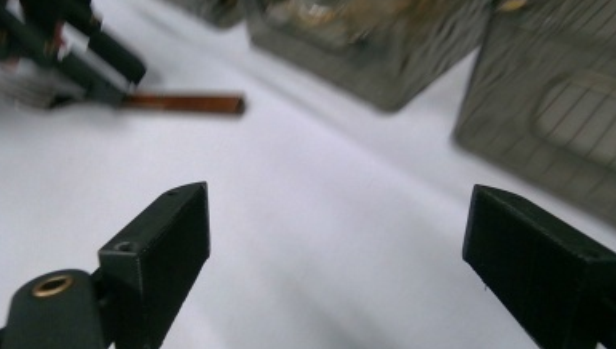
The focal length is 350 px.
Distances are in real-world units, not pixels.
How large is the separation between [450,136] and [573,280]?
0.147 m

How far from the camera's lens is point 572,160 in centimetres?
15.2

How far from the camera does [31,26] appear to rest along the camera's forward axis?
205mm

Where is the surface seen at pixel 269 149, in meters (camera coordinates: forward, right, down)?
(0.211, -0.023, -0.015)

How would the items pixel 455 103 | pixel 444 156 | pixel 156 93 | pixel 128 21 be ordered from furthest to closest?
pixel 128 21 > pixel 156 93 > pixel 455 103 > pixel 444 156

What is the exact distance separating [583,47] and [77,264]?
0.239 metres

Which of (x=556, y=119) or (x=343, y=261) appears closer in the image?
(x=343, y=261)

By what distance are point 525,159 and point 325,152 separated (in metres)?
0.101

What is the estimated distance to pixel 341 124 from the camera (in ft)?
0.717

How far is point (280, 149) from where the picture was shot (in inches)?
8.27

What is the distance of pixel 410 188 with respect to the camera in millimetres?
183

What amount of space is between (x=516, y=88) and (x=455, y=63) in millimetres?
102

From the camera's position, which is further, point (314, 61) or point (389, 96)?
point (314, 61)

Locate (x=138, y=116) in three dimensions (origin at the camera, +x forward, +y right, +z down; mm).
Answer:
(249, -123, -42)

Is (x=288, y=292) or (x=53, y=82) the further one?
(x=53, y=82)

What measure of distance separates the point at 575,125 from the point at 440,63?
0.275 feet

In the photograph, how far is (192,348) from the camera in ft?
0.466

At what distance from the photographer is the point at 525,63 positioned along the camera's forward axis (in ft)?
0.465

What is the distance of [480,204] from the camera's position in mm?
92

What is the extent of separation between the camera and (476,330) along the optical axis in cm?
13.5

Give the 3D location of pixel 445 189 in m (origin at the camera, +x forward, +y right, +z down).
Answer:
(0.179, 0.071, 0.008)

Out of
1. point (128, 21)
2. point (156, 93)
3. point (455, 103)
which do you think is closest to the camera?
point (455, 103)

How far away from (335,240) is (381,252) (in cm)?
2.2
